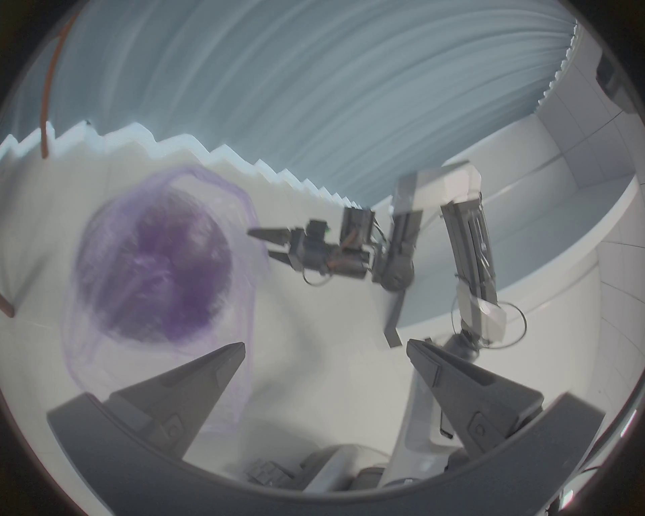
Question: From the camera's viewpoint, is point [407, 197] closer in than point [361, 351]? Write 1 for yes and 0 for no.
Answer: 1

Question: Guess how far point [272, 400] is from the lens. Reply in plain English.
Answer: The range from the camera to point [272, 400] is 0.389 meters.

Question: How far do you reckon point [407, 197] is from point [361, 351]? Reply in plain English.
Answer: The distance from point [407, 197] to point [361, 351] is 0.797 meters.

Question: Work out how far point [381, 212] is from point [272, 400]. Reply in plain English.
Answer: Straight-line distance, point [381, 212] to point [272, 400]: 2.048 meters.

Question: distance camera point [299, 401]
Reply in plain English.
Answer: Point [299, 401] lies at roughly 0.442 meters from the camera.

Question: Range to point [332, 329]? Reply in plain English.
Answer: Point [332, 329] has a depth from the camera of 0.719 meters.

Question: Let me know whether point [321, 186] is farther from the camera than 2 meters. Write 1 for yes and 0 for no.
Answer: 0

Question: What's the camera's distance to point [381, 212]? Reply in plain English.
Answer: The range from the camera to point [381, 212] is 1.996 meters.

